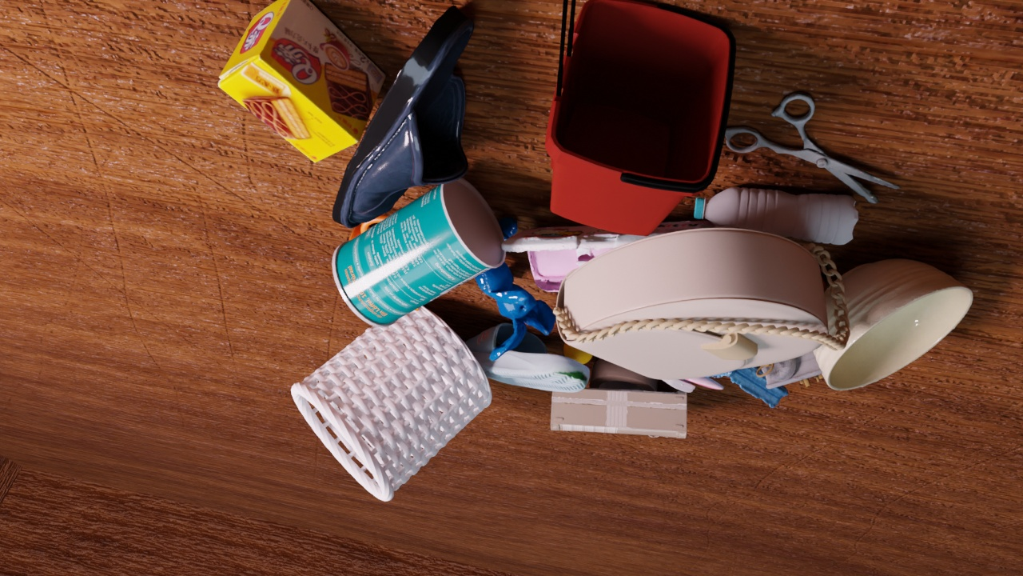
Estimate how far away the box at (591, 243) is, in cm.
72.8
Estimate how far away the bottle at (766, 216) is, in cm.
66.2
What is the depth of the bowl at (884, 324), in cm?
71.2
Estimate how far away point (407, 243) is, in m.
0.690
